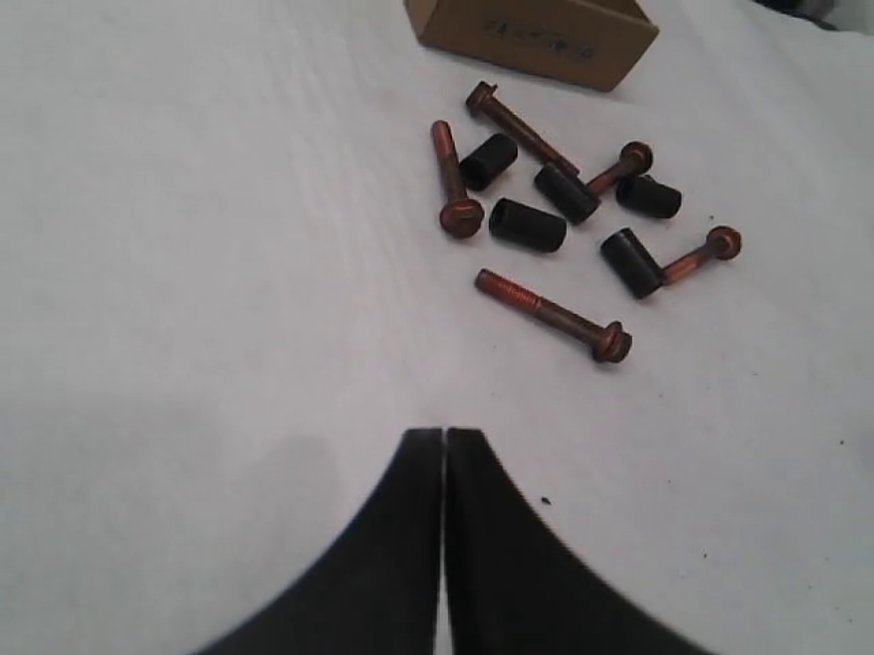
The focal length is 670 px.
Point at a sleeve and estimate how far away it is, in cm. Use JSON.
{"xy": [526, 223], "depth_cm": 31.8}
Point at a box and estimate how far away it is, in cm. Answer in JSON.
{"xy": [531, 34], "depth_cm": 39.3}
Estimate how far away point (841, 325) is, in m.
0.398
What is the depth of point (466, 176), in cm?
33.4
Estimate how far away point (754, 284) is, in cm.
39.0
